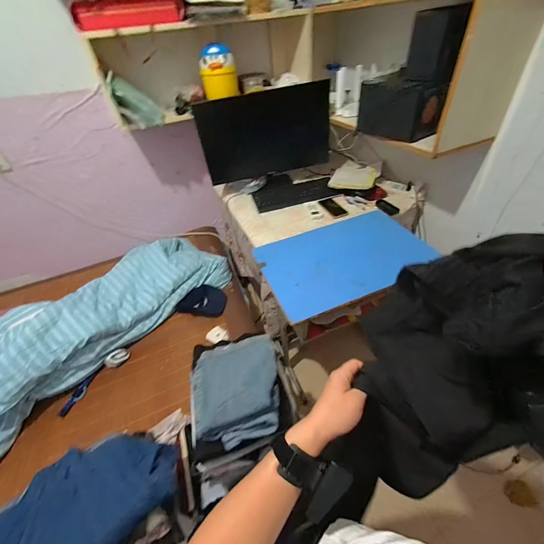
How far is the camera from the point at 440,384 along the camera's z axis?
1.143 ft

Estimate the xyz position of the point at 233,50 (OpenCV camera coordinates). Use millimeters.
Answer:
(-200, -1140, 1405)

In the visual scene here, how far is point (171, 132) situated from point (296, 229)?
884 millimetres

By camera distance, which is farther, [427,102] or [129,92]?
[129,92]

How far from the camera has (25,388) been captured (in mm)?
974

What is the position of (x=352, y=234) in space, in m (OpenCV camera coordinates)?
(0.330, -0.154, 1.124)

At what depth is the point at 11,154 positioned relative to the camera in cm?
130.7

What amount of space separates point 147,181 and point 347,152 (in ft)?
3.900

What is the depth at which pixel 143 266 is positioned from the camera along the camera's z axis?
1.374 m

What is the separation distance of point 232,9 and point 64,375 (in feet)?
5.088

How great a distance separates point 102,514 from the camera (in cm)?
51.0

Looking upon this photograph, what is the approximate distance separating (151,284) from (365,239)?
0.992 metres

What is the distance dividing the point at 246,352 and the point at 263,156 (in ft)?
3.707

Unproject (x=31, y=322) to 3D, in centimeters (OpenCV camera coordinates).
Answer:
(-91.1, 19.2, 103.4)

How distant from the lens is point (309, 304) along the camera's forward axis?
2.815ft

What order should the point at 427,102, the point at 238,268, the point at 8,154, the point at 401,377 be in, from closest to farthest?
the point at 401,377, the point at 427,102, the point at 8,154, the point at 238,268

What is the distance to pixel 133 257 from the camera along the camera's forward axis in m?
1.411

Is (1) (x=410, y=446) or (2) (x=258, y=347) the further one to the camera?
(2) (x=258, y=347)

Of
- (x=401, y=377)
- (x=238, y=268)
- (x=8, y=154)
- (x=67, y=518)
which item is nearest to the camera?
(x=401, y=377)

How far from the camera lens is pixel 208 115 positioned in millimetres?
1249

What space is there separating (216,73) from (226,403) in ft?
4.242

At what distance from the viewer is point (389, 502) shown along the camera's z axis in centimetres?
108.1

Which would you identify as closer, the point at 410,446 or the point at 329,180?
the point at 410,446
